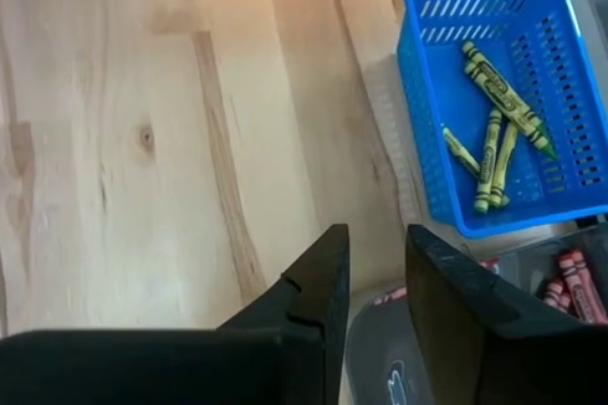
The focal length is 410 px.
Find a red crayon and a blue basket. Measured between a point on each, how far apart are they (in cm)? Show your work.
Red crayon: at (586, 276), depth ≈ 26.9 cm
Blue basket: at (511, 14), depth ≈ 27.8 cm
Gap across the image ≈ 18.5 cm
Depth gap = 27.8 − 26.9 = 0.9 cm
Total distance = √(gap across the image² + depth gap²) = √(18.5² + 0.9²) = 18.5 cm
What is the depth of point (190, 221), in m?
0.24
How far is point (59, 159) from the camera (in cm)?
23.1
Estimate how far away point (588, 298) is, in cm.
26.4
